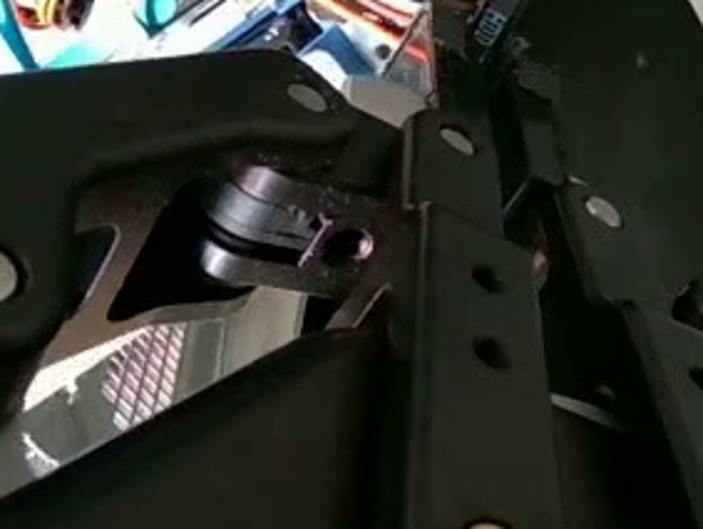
What is the depth value of the point at (x=555, y=490)? Measure in inches. Reply in plain English. Answer: Maybe 2.9 in.
I need to know which of the point at (x=23, y=83) and the point at (x=403, y=26) is farther from the camera. Reply in plain English. Answer: The point at (x=403, y=26), by depth.
Depth check: which is nearer the camera, the point at (x=597, y=202) or the point at (x=493, y=420)? Reply in plain English. Answer: The point at (x=493, y=420) is closer to the camera.
Measure the straight-line distance from the point at (x=493, y=420) to the point at (x=597, y=202). Measure in inches. Reply in plain English. Answer: Roughly 2.2 in.
Say the depth of the point at (x=361, y=33). Measure in inches. Reply in plain English. Answer: Approximately 7.0 in.
Estimate the distance from the camera to the point at (x=659, y=189). Measure in inches. Reply in plain English. Answer: It's roughly 7.2 in from the lens.
How far is the point at (x=659, y=189) to the point at (x=555, y=490)? Measure in inches. Reply in plain English. Answer: approx 4.7 in
Not the pixel distance, the real one: how far is the point at (x=361, y=33) from the point at (x=403, y=26)? Measure in inches. Reply in plain English. Answer: Estimated: 0.5 in.
